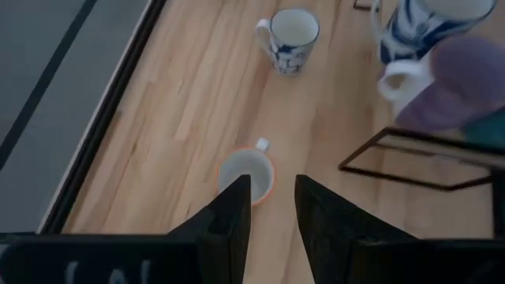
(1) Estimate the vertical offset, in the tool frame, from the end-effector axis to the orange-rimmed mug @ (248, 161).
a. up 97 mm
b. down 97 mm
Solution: b.
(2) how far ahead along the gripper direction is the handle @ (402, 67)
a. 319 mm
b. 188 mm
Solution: b.
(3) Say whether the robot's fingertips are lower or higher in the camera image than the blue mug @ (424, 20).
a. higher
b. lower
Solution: b.
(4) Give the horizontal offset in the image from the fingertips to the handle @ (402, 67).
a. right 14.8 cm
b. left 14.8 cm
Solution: a.
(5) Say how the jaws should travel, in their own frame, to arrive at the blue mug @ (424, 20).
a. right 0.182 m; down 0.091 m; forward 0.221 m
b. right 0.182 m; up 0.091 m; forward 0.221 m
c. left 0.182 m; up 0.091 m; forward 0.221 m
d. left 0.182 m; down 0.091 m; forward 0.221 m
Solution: b.
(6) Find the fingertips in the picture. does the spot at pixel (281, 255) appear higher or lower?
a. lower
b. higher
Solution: a.
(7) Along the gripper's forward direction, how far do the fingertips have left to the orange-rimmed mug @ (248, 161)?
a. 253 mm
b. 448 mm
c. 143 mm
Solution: a.
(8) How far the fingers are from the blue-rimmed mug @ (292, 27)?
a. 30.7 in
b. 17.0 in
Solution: b.
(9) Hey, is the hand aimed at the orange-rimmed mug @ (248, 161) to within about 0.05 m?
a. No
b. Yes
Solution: a.
